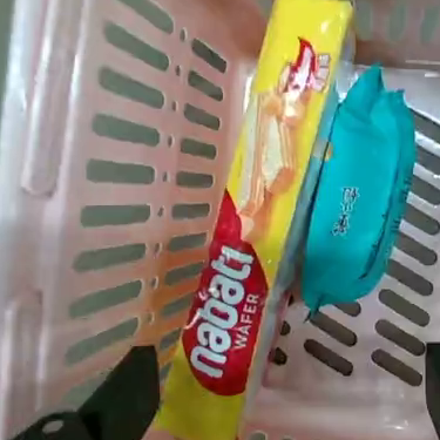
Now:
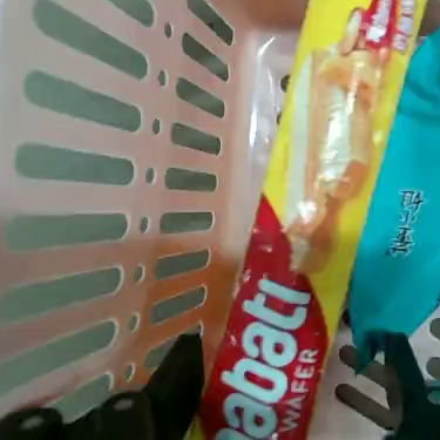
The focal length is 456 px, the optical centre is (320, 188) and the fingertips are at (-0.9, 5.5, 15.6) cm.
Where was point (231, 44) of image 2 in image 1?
[225, 72]
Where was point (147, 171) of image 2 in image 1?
[163, 174]
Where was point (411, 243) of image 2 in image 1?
[347, 226]
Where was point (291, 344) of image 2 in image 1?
[240, 290]
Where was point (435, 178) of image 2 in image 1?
[367, 178]
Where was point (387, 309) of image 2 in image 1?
[326, 274]
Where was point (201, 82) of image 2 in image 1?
[201, 105]
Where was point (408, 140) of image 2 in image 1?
[348, 149]
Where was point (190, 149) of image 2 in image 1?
[194, 156]
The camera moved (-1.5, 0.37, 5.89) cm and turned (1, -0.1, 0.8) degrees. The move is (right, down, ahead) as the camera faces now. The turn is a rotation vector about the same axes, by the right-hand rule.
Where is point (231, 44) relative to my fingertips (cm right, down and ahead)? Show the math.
Same point in image 1: (225, 72)
Lens distortion: small
Corrected for the turn = (225, 72) rotated by (-1, 0.1, -0.8) degrees = (225, 82)
Parallax in y = 82 - 44 = 38 px
Pixels from centre = 82 - 188 = -106 px
Depth = (focal length · move down - pixels from centre · move ahead) / parallax = (456 · 0.37 - (-106) · 5.89) / 38 = (168.72 - (-624.34)) / 38 = 793.06 / 38 = 20.9 cm
Right of the camera = (x - centre x) · depth / focal length = (231 - 320) · 20.9 / 456 = -4.1 cm
Down from the camera = (y - centre y) · depth / focal length = (44 - 188) · 20.9 / 456 = -6.6 cm
From the fingertips = (right, down, depth) - fingertips = (-4.1, -6.6, 20.9) - (-0.9, 5.5, 15.6) = (-3.2, -12.1, 5.3) cm
Between the fingers? no
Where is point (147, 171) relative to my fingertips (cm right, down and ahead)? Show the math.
Same point in image 1: (163, 174)
Lens distortion: small
Corrected for the turn = (163, 174) rotated by (-1, 0.1, -0.8) degrees = (164, 184)
Parallax in x = 164 - 147 = 17 px
Pixels from centre = 164 - 320 = -156 px
Depth = (focal length · move right - pixels from centre · move ahead) / parallax = (456 · (-1.5) - (-156) · 5.89) / 17 = (-684 - (-918.84)) / 17 = 234.84 / 17 = 13.8 cm
Right of the camera = (x - centre x) · depth / focal length = (147 - 320) · 13.8 / 456 = -5.2 cm
Down from the camera = (y - centre y) · depth / focal length = (171 - 188) · 13.8 / 456 = -0.5 cm
From the fingertips = (right, down, depth) - fingertips = (-5.2, -0.5, 13.8) - (-0.9, 5.5, 15.6) = (-4.3, -6.0, -1.8) cm
Between the fingers? no
